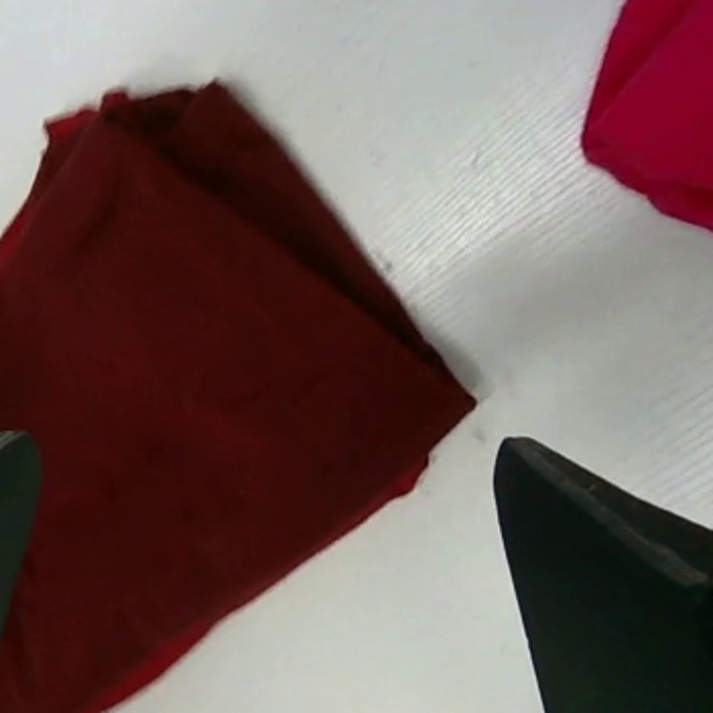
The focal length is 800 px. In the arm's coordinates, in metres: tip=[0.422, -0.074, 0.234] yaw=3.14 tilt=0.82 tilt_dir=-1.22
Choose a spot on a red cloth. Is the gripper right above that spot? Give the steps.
Red cloth: at (224, 386)
Going straight down, the gripper lands at: (455, 339)
Gap right in the picture ≈ -0.090 m
Gap up in the picture ≈ -0.020 m
Picture right, in the arm's axes = (cos(yaw), sin(yaw)) = (cos(3.14), sin(3.14)) = (-1.000, 0.002)
Picture up, in the arm's axes = (-sin(yaw), cos(yaw)) = (-0.002, -1.000)
Move = gap right × picture right + gap up × picture up = -0.090 × (-1.000, 0.002) + (-0.020) × (-0.002, -1.000) = (0.090, 0.020) m
Target = tip + move = (0.422, -0.074) + (0.090, 0.020) = (0.512, -0.054) m
Length of the move = √(0.090² + 0.020²) = 0.092 m
Lined up (within 0.02 m)? 0.092 ≥ 0.02, so no
